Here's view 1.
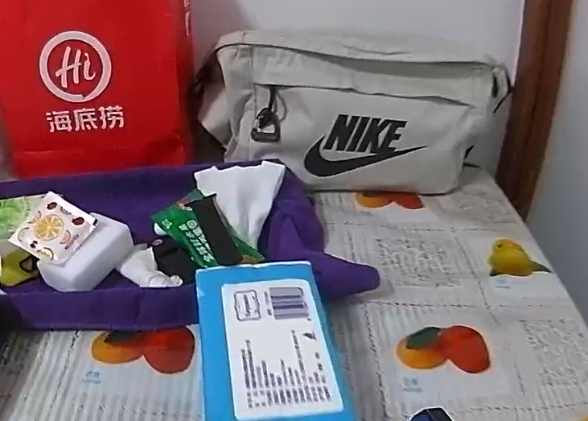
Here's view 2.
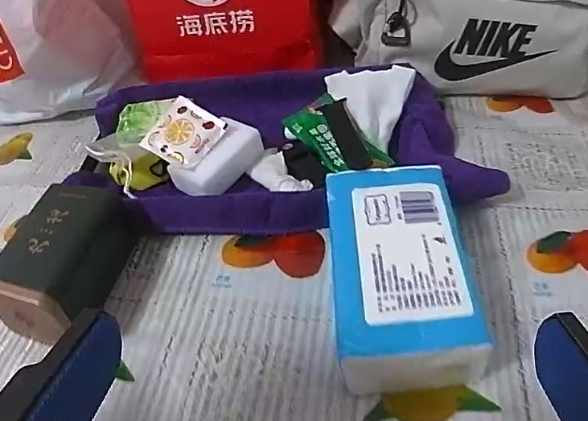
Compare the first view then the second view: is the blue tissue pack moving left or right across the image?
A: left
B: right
B
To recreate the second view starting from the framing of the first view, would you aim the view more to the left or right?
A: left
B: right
A
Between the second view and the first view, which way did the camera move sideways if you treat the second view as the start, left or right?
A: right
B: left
A
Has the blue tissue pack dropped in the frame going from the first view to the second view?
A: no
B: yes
A
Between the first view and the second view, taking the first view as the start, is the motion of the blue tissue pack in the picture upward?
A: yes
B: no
A
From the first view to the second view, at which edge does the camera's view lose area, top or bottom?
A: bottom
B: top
B
